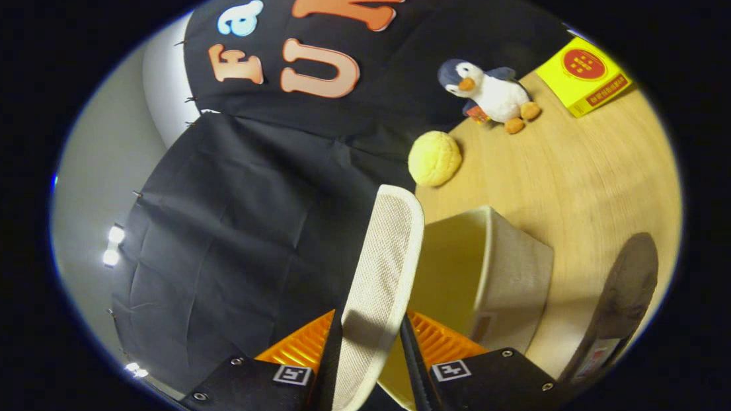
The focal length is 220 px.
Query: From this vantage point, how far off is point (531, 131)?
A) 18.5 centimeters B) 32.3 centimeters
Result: B
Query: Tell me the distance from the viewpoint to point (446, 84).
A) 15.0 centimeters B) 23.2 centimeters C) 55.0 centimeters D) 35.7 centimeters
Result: D
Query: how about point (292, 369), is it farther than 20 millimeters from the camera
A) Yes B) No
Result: A
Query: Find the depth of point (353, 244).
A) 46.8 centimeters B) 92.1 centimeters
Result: B
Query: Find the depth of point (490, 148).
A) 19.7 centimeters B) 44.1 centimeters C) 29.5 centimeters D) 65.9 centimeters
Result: B
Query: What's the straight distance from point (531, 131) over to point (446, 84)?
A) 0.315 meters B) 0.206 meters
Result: B
